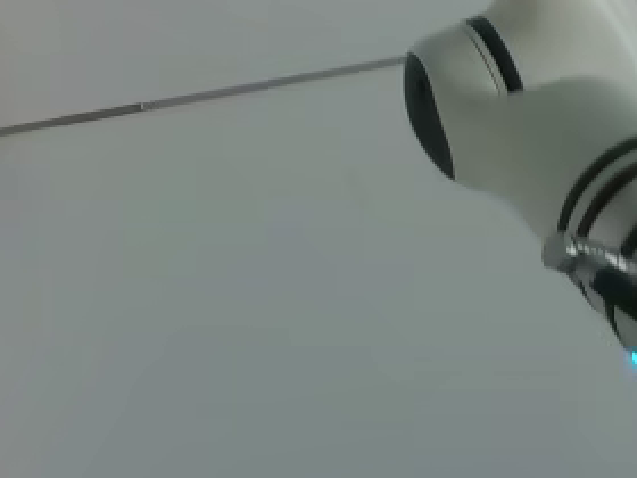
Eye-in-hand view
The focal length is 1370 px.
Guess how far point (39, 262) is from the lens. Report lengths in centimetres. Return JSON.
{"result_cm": 80.5}
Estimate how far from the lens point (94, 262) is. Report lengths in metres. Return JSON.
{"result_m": 0.807}
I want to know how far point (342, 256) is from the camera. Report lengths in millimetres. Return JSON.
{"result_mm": 814}
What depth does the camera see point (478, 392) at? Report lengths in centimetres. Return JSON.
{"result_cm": 84.1}
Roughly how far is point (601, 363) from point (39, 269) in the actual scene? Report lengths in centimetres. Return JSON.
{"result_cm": 34.1}
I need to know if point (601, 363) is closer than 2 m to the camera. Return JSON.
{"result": true}
